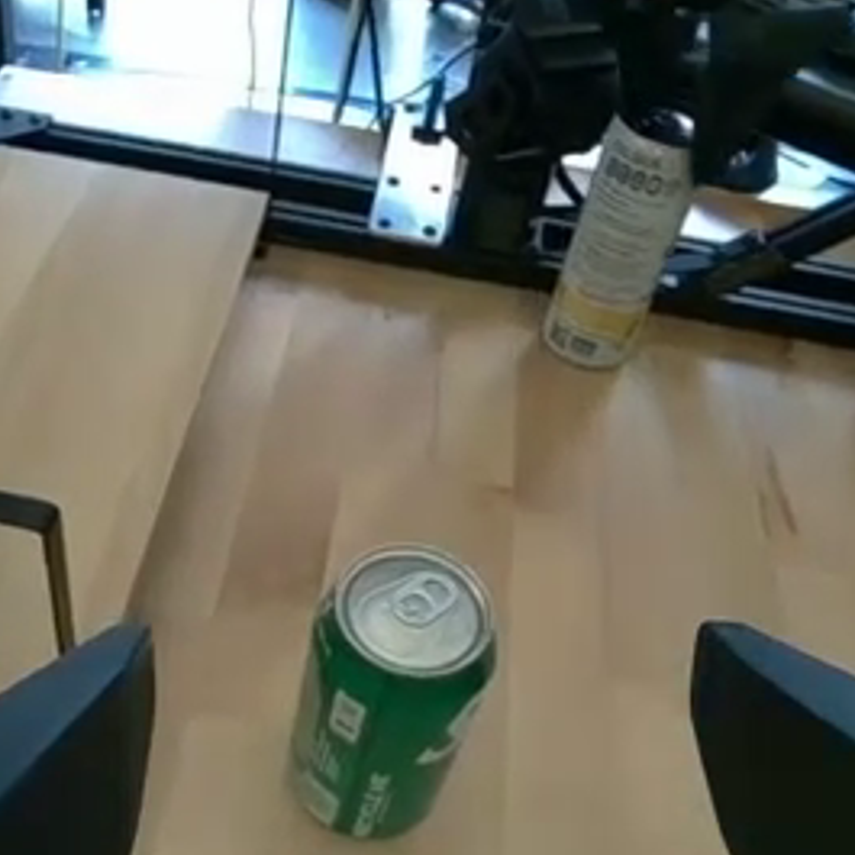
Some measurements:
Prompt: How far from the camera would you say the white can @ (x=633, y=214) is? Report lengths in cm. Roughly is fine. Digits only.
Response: 59

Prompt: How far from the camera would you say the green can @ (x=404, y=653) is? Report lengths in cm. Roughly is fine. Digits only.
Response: 34

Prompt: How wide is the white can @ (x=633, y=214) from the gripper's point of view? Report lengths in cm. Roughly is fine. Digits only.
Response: 5

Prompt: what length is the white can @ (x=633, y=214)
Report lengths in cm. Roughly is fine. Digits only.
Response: 15

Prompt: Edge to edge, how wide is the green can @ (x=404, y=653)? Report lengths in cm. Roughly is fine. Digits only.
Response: 6

